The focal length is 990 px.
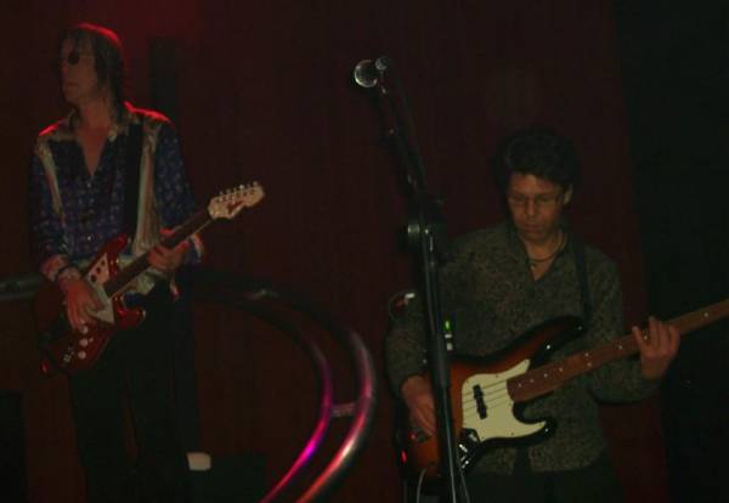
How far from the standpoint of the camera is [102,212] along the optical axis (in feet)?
12.1

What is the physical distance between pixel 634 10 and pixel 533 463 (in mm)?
2431

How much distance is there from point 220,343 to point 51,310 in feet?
3.57

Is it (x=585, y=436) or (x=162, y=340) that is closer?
(x=585, y=436)

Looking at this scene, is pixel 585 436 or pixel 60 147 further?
pixel 60 147

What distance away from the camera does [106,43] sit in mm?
3811

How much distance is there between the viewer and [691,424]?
13.7 feet

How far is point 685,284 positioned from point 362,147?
63.8 inches

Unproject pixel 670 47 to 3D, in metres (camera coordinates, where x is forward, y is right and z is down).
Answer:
(4.18, 1.28, -0.86)

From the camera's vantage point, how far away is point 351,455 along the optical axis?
434 cm

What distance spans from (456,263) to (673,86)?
165 cm

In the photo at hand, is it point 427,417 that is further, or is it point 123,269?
point 123,269

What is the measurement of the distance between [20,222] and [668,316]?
2.93 m

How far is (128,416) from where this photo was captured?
4.63 meters

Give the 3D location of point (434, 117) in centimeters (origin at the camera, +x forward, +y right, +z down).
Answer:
(477, 34, -65)

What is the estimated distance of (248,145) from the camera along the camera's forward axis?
4.69m

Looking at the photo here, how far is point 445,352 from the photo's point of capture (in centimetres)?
221

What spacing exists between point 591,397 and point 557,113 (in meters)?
2.02

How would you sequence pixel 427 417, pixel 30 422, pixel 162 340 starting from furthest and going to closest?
pixel 30 422
pixel 162 340
pixel 427 417

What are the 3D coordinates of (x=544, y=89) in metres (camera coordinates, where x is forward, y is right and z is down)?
(4.77, 0.87, -0.78)

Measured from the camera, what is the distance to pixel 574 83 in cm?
476

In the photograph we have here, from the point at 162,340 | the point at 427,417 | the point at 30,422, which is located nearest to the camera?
the point at 427,417

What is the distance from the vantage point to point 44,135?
3.81 m
